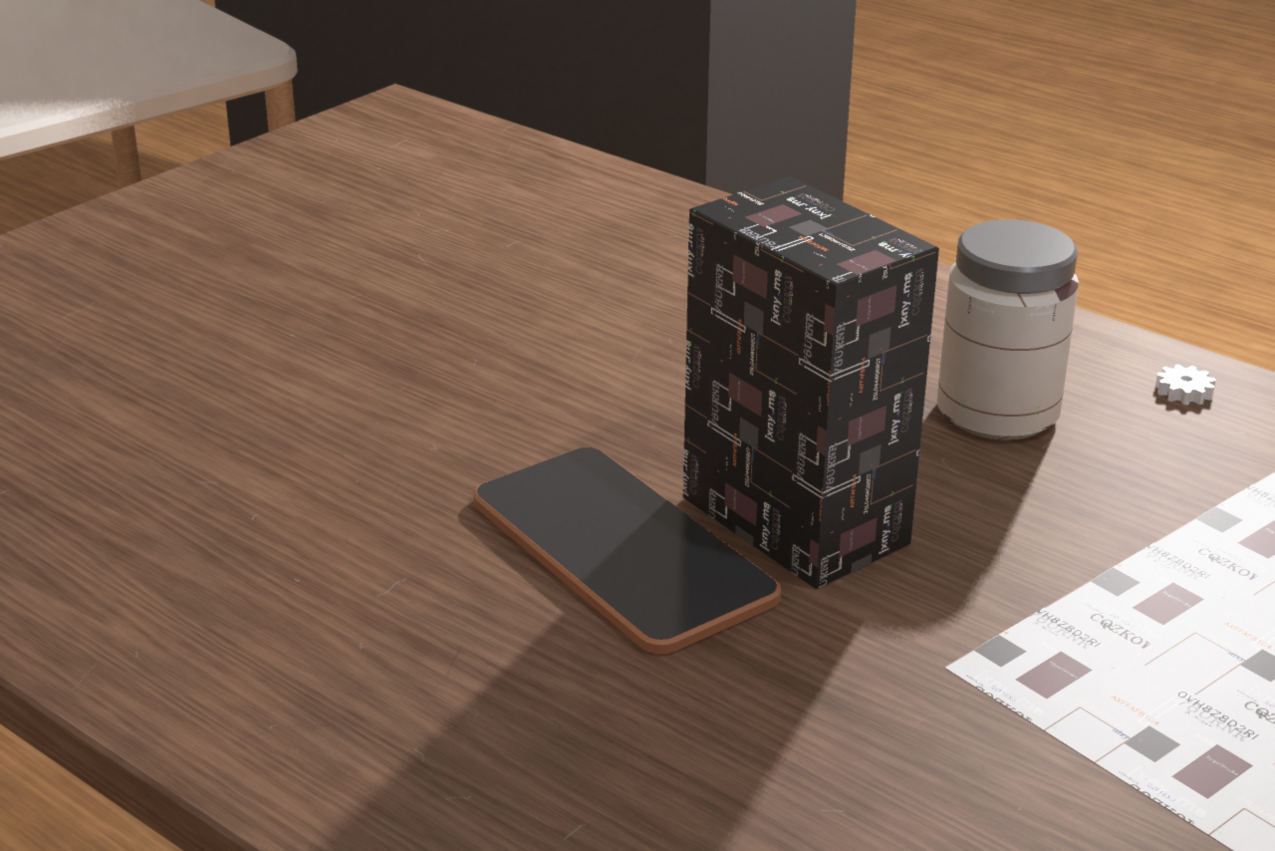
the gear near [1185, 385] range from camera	1050 millimetres
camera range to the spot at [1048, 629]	870 millimetres
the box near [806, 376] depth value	850 millimetres
